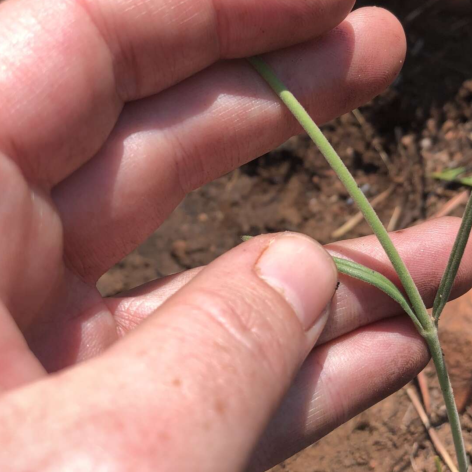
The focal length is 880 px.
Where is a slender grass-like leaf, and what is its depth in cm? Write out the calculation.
Position in the image: (369, 279)
Edges: (246, 234), (422, 328)
Span in the image = √((422 − 246)² + (328 − 234)²) = 200 px
Real span ≈ 4.0 cm
Distance = focal length × real span / span in the image = 880 × 4.0 / 200 = 17.6 cm
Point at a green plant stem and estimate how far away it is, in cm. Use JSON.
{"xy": [400, 269], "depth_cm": 17.5}
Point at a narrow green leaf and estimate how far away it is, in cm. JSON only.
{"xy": [462, 239], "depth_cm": 16.7}
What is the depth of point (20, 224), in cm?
16.9
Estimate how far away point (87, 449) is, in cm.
13.5
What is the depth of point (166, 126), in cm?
19.8
